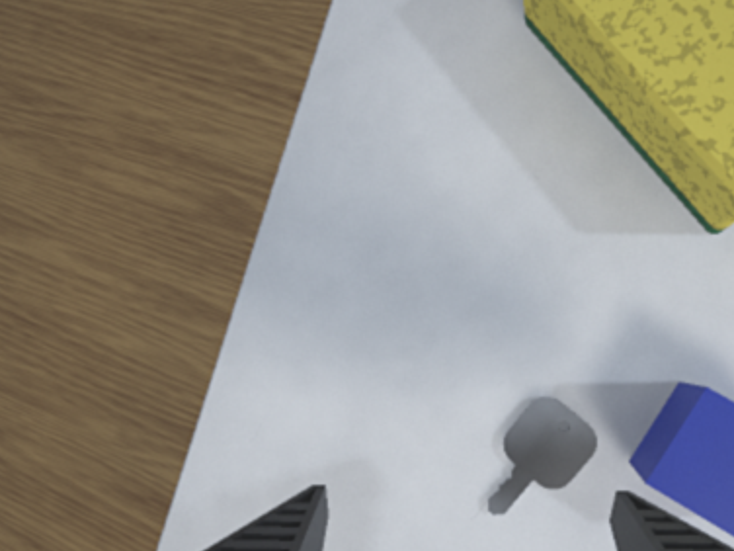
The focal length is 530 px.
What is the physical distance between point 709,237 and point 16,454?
138.4 cm

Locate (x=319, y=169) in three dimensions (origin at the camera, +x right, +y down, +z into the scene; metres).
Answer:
(-0.018, -0.042, 0.226)

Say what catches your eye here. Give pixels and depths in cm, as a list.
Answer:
- block (721, 462): 13.4 cm
- key (543, 452): 17.7 cm
- sponge (733, 26): 14.8 cm

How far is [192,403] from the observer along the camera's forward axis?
3.490 ft

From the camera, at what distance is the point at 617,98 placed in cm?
17.3

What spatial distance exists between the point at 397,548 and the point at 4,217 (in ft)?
4.443

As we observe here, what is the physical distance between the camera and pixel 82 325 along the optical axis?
1172mm

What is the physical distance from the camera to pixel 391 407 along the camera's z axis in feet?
0.662

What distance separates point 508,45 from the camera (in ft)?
0.681

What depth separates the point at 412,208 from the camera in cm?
21.1

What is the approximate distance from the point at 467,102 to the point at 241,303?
12.1 centimetres

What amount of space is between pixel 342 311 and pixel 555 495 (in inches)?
4.19

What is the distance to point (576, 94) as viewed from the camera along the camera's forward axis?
0.196 metres

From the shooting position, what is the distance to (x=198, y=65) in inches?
45.78

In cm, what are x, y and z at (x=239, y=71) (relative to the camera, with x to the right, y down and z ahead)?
(-23.9, -38.7, 113.0)
